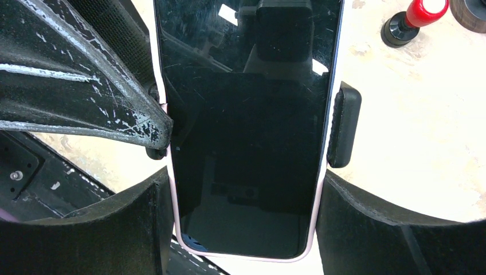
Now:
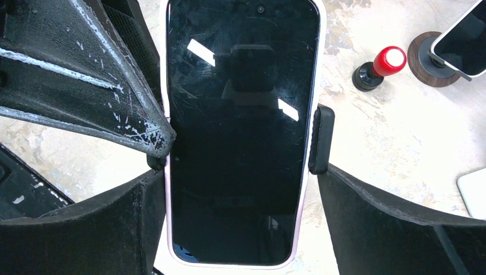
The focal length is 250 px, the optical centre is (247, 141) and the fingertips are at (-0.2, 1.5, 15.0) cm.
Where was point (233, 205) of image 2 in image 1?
[247, 196]
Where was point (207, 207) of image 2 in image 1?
[220, 194]
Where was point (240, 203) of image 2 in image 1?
[255, 195]
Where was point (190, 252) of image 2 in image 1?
[199, 242]
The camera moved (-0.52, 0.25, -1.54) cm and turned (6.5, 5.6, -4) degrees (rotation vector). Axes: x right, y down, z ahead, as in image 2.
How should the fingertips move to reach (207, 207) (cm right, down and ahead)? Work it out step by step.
Same point in image 1: (220, 194)
Lens distortion: small
Corrected for the turn = (220, 194) rotated by (-6.5, -5.6, 4) degrees = (189, 223)
Disparity in x = 189 − 207 = -18 px
Pixels from centre = 189 − 247 = -58 px
Depth = (focal length × move right − pixels from centre × move ahead) ÷ disparity = (250 × (-0.52) − (-58) × (-1.54)) ÷ (-18) = (-130 − 89.32) ÷ (-18) = -219.32 ÷ (-18) = 12.2 cm
Right of the camera = (x − centre x) × depth ÷ focal length = (207 − 247) × 12.2 ÷ 250 = -2.0 cm
Down from the camera = (y − centre y) × depth ÷ focal length = (207 − 141) × 12.2 ÷ 250 = 3.2 cm
From the fingertips = (right, down, depth) − fingertips = (-2.0, 3.2, 12.2) − (-0.2, 1.5, 15.0) = (-1.8, 1.7, -2.8) cm
Between the fingers? maybe
